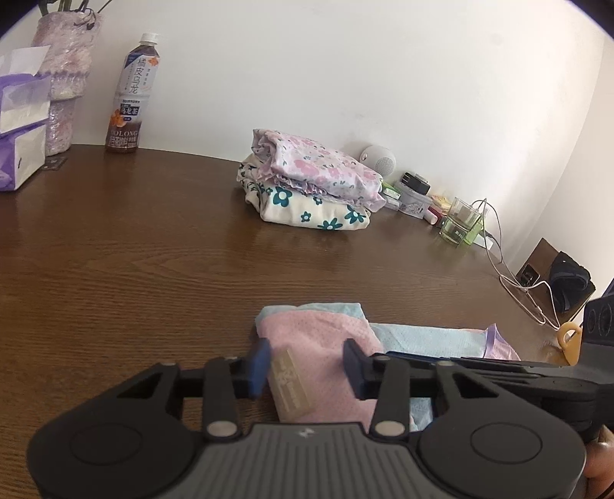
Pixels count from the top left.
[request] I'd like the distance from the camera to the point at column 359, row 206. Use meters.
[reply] 0.392 meters
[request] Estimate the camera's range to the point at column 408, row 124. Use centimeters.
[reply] 60.9 centimeters
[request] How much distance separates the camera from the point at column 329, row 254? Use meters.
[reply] 0.345 meters
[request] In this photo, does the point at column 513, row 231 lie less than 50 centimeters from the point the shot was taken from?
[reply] no
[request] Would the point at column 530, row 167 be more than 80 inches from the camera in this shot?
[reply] no
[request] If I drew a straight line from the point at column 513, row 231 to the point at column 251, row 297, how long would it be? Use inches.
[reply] 56.9 inches
